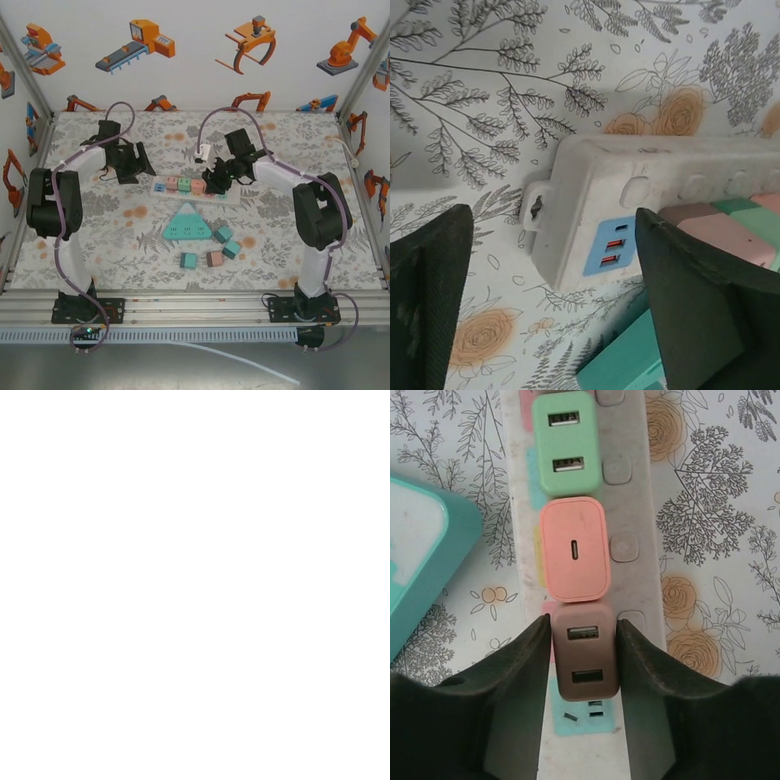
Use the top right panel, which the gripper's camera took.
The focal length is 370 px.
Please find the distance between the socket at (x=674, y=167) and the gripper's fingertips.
0.07m
